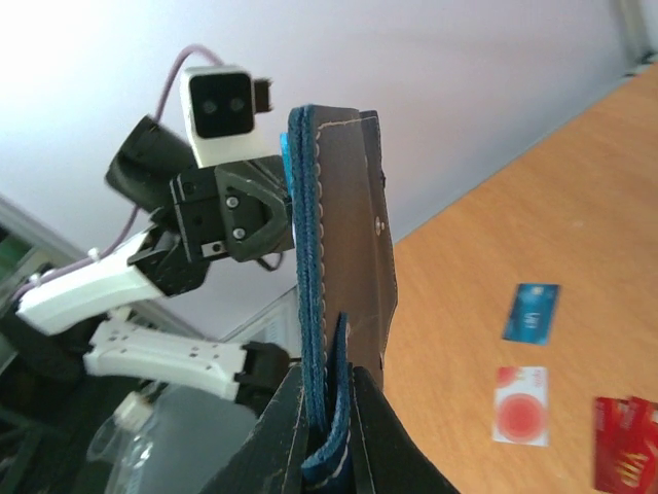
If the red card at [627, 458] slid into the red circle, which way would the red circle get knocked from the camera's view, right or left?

left

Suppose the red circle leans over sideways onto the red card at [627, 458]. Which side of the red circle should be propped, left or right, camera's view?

right

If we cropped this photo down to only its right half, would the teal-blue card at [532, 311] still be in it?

yes

